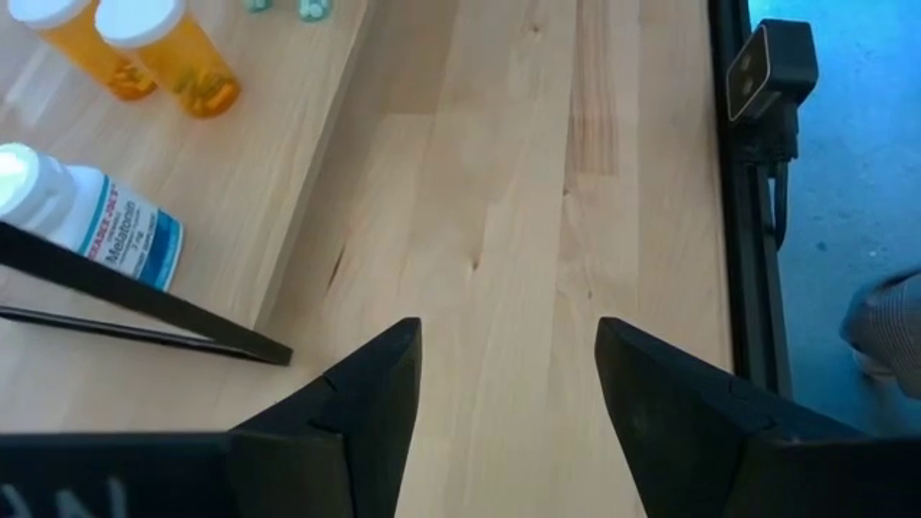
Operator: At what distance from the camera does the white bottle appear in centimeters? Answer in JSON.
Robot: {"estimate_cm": 19.4}
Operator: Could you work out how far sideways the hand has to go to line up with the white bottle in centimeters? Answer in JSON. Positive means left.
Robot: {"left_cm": 17.9}
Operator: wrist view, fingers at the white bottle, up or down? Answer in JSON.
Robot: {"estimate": "up"}
